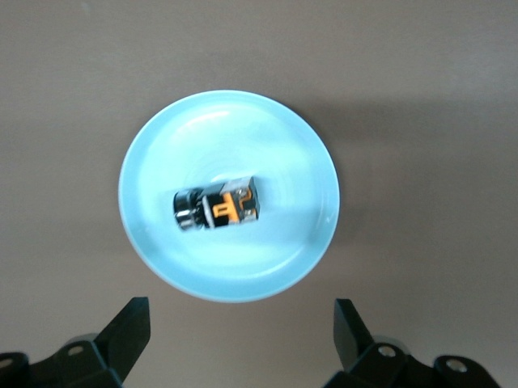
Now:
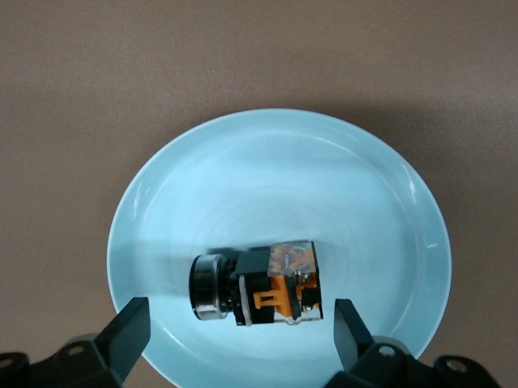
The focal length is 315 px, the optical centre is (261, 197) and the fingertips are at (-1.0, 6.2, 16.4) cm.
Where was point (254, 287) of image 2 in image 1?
[213, 202]
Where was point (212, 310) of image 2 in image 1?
[190, 224]
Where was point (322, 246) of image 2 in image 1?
[259, 179]
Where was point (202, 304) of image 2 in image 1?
[183, 220]
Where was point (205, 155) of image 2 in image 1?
[178, 124]
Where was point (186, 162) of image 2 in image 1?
[166, 131]
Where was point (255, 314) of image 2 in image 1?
[216, 221]
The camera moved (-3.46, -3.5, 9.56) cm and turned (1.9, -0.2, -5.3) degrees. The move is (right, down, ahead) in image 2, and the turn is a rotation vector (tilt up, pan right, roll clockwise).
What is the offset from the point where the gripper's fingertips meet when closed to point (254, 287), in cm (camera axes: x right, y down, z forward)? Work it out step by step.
Match in image 1: (213, 202)
Lens distortion: small
With the camera's turn undone = (213, 202) rotated by (-1.9, 0.2, 5.3) degrees = (213, 208)
Disparity in y = 208 - 287 = -79 px
Pixels from centre = 208 - 197 = 11 px
Depth = (focal length · move down - pixels from centre · move ahead) / disparity = (315 · (-3.5) - 11 · 9.56) / (-79) = (-1102.5 - 105.16) / (-79) = -1207.66 / (-79) = 15.3 cm
Right of the camera = (x - centre x) · depth / focal length = (254 - 261) · 15.3 / 315 = -0.3 cm
Down from the camera = (y - centre y) · depth / focal length = (287 - 197) · 15.3 / 315 = 4.4 cm
Offset = (right, down, depth) - fingertips = (-0.3, 4.4, 15.3) - (-1.0, 6.2, 16.4) = (0.7, -1.8, -1.1) cm
Would closing now pinch that exact spot? no
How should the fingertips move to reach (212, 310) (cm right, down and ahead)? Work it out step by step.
Match in image 1: (190, 224)
Lens distortion: small
With the camera's turn undone = (190, 224) rotated by (-1.9, 0.2, 5.3) degrees = (188, 228)
Disparity in y = 228 - 310 = -82 px
Pixels from centre = 228 - 197 = 31 px
Depth = (focal length · move down - pixels from centre · move ahead) / disparity = (315 · (-3.5) - 31 · 9.56) / (-82) = (-1102.5 - 296.36) / (-82) = -1398.86 / (-82) = 17.1 cm
Right of the camera = (x - centre x) · depth / focal length = (212 - 261) · 17.1 / 315 = -2.7 cm
Down from the camera = (y - centre y) · depth / focal length = (310 - 197) · 17.1 / 315 = 6.1 cm
Offset = (right, down, depth) - fingertips = (-2.7, 6.1, 17.1) - (-1.0, 6.2, 16.4) = (-1.7, -0.1, 0.7) cm
Would closing now pinch that exact spot? maybe
